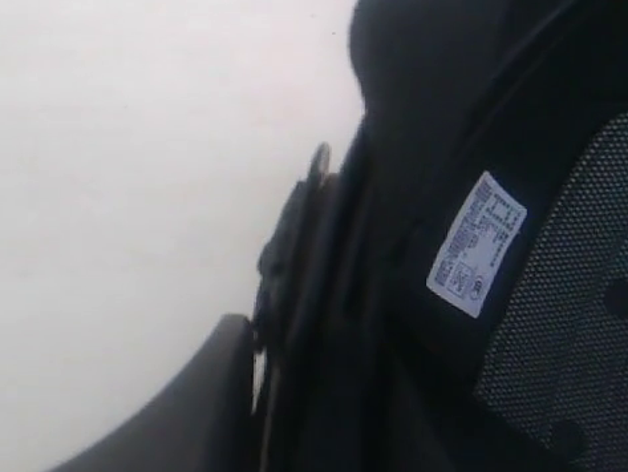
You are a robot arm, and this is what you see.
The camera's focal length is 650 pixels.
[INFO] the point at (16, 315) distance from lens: 26.5 centimetres
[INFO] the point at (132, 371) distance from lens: 26.0 centimetres
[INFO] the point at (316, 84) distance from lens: 28.5 centimetres
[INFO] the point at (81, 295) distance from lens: 26.7 centimetres
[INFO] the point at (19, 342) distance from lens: 26.3 centimetres
